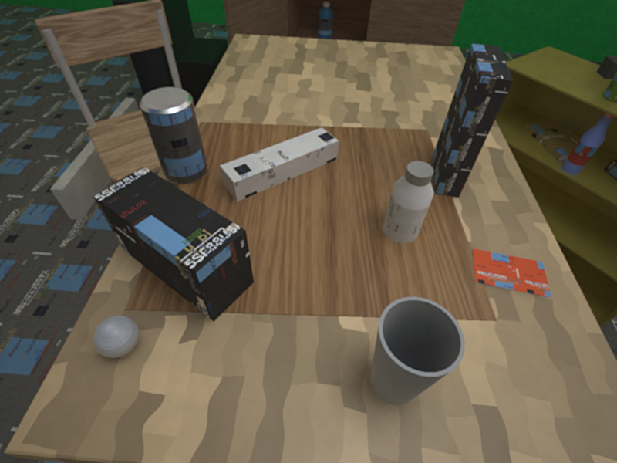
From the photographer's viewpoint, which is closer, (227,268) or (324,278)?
(227,268)

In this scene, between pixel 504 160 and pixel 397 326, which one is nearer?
pixel 397 326

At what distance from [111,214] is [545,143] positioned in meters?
1.525

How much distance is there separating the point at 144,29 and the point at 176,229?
135.4 cm

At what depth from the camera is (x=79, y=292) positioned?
1466 mm

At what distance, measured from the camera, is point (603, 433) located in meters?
0.327

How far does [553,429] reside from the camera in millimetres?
328

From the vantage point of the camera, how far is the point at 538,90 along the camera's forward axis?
1.508 m

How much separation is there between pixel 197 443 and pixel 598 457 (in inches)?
13.91

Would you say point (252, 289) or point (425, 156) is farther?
point (425, 156)

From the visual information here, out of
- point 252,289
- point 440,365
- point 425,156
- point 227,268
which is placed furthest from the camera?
point 425,156

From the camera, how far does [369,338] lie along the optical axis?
382mm

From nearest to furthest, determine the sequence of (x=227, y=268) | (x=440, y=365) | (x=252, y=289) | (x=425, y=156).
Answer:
(x=440, y=365) → (x=227, y=268) → (x=252, y=289) → (x=425, y=156)

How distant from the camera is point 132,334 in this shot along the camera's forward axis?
34.9 cm

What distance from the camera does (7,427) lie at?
113.6 centimetres

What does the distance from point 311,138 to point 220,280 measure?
0.962ft

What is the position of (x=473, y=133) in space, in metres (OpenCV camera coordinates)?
(0.209, -0.125, 0.452)

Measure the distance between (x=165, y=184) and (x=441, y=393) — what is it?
0.359 m

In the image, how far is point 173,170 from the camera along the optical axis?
510mm

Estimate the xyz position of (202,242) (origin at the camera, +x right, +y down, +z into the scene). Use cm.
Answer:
(-10.1, 1.1, 34.1)

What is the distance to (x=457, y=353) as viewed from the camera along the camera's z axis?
27.0 cm

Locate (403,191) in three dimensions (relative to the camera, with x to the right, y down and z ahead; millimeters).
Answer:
(112, -47, 419)

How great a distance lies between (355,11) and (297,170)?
1527mm
